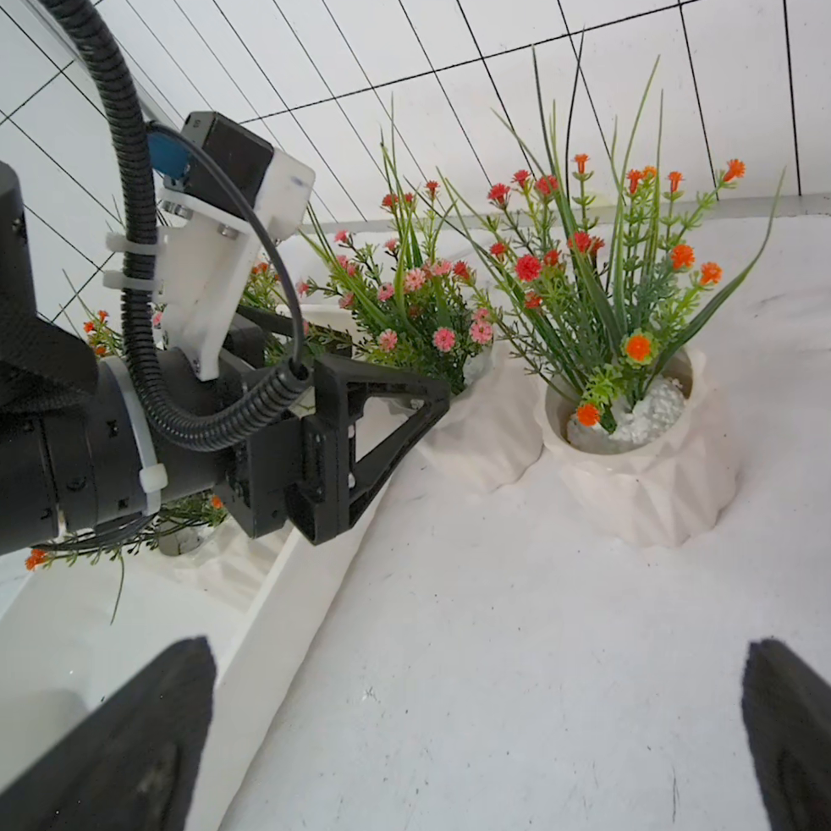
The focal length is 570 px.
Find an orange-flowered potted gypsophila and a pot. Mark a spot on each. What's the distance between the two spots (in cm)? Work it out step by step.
Orange-flowered potted gypsophila: at (613, 291), depth ≈ 24.1 cm
Pot: at (653, 492), depth ≈ 25.8 cm
Difference across the image ≈ 8.7 cm
Depth difference = 25.8 - 24.1 = 1.7 cm
Distance = √(difference across the image² + depth difference²) = √(8.7² + 1.7²) = 8.9 cm
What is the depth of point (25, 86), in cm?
64.9
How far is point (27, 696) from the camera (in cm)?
41.7
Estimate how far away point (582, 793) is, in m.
0.250
